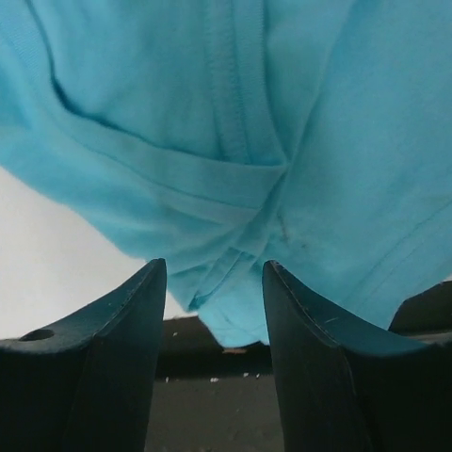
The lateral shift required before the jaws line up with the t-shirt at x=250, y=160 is 1.5 centimeters to the right.
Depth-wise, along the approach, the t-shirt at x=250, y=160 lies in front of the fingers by 3.6 centimeters.
